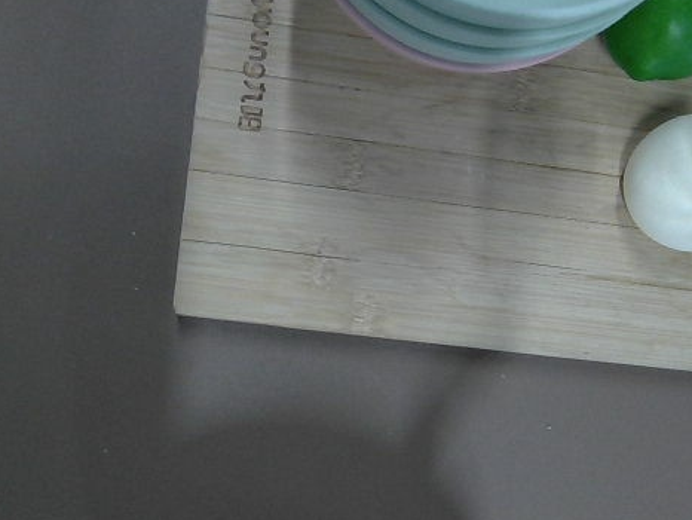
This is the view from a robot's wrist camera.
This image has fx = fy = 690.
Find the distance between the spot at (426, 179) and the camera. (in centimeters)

roughly 30.5 cm

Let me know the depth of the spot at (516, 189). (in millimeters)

roughly 309 mm

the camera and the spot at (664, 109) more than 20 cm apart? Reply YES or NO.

YES

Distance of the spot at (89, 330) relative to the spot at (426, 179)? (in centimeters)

roughly 16.6 cm

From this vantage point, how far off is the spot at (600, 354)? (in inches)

roughly 12.6 in

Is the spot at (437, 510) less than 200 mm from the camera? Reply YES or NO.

NO

